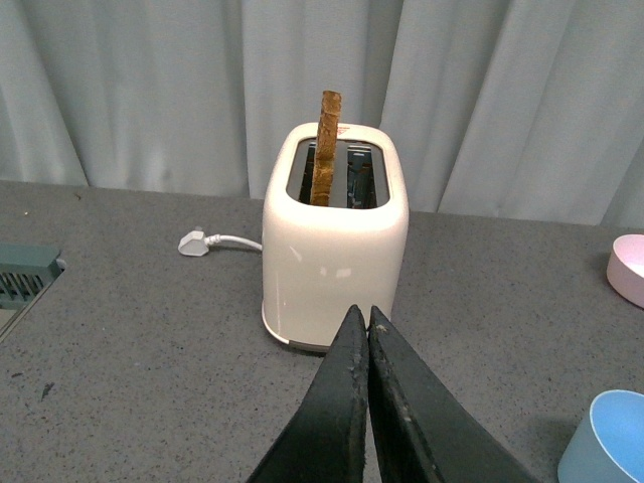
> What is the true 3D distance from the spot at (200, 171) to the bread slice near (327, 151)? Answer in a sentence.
It comes to 15.2 in.
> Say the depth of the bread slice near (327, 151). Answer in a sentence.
The bread slice near (327, 151) sits about 12.2 in away.
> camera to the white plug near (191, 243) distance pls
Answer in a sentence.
The depth is 20.4 in.
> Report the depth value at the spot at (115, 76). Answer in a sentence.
The depth is 22.2 in.
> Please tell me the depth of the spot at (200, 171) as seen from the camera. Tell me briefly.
About 25.1 in.
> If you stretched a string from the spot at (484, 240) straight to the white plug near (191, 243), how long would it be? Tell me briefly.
Estimated: 16.5 in.
